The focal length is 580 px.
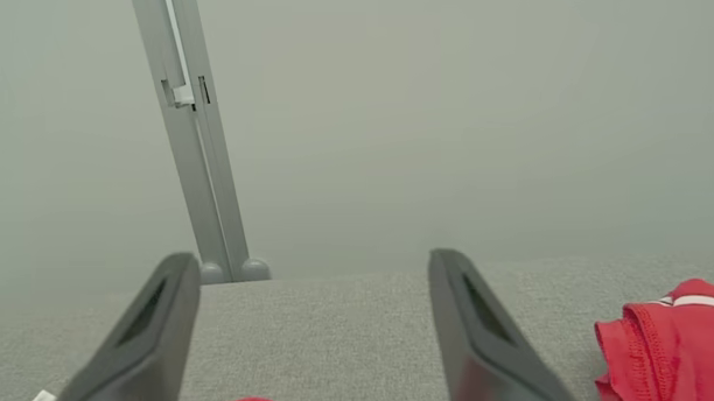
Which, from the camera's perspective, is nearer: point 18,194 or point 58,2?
point 58,2

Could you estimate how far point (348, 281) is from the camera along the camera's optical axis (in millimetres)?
486

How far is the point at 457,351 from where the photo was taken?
0.090m

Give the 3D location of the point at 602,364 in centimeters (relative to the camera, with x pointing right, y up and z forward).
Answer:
(14.0, -9.5, 34.4)

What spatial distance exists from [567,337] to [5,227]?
786mm

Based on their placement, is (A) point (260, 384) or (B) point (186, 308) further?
(A) point (260, 384)

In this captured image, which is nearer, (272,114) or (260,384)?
(260,384)

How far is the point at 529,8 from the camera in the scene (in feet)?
2.199

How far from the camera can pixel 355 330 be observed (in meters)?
0.398

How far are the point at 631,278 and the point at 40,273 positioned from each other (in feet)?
2.582

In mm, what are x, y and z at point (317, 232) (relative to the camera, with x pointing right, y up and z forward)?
(-55, -45, 788)

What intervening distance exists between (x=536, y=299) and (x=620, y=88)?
0.382 m

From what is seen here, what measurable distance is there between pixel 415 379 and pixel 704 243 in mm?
577

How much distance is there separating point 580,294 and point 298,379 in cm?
21.2

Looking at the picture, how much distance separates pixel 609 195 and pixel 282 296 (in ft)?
1.554

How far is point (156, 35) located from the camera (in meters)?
0.697

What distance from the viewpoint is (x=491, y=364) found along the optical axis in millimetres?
83

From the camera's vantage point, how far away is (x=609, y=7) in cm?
66.7

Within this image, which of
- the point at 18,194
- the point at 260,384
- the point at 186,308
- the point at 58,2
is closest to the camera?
the point at 186,308

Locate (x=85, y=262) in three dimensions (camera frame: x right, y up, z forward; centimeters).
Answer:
(-40.7, -9.4, 81.9)

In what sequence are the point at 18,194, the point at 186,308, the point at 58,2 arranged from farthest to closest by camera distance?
the point at 18,194
the point at 58,2
the point at 186,308

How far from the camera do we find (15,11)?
0.687 metres

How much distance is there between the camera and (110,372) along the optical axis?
78 millimetres
